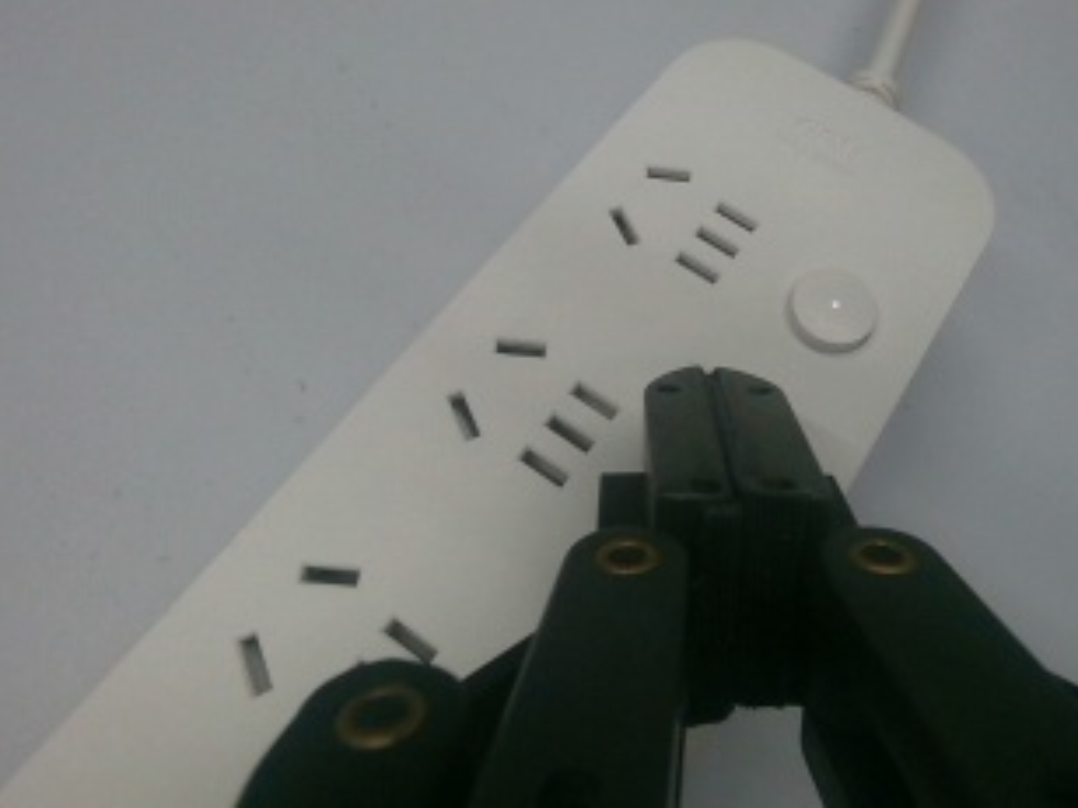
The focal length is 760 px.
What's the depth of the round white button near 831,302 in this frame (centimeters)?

Roughly 12.2 cm.

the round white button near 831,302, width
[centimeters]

I'd estimate 1.4 cm.

